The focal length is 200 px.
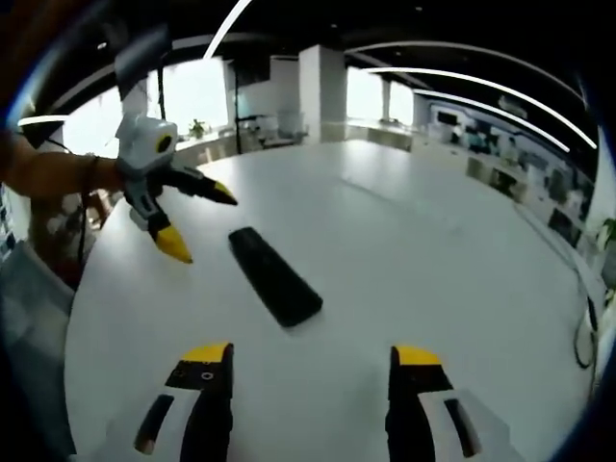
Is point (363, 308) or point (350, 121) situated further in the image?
point (350, 121)

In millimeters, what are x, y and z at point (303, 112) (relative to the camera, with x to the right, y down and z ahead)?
(-122, -2553, 3220)

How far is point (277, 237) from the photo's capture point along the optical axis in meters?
0.261

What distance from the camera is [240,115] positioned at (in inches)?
60.54

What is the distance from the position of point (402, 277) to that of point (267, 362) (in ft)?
0.515

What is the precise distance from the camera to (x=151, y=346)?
0.424ft

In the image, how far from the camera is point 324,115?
3079 millimetres

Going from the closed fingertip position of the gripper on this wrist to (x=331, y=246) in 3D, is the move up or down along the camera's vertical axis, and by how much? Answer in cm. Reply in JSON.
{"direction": "up", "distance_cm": 5.7}

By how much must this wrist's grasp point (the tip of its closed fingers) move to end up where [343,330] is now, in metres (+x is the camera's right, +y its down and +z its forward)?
(0.016, 0.013, 0.029)

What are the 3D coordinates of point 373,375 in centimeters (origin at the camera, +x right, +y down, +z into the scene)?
(4.7, 9.4, 12.3)

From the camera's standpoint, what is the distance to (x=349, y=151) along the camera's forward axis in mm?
724

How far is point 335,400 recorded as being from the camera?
0.361 ft

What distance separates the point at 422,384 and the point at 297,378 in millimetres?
91

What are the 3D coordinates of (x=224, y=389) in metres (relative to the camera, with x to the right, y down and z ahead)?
(-0.034, 0.057, 0.062)

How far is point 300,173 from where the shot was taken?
47.4cm

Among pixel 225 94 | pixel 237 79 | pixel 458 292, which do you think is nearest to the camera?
pixel 458 292

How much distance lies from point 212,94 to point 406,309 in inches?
140.28

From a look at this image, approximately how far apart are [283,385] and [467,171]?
259.6 centimetres

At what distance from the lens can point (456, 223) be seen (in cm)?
29.6

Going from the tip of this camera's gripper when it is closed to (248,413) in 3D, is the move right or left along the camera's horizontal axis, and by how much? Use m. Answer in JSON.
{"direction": "left", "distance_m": 0.053}

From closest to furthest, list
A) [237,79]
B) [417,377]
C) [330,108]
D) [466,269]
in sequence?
1. [417,377]
2. [466,269]
3. [237,79]
4. [330,108]

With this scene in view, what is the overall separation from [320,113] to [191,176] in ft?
11.845

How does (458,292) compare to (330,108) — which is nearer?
(458,292)

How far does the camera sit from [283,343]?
148 millimetres

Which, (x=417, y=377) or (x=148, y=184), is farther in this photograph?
(x=148, y=184)

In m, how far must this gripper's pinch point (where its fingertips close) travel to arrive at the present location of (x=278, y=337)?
0.047

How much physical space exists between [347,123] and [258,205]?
3483 millimetres
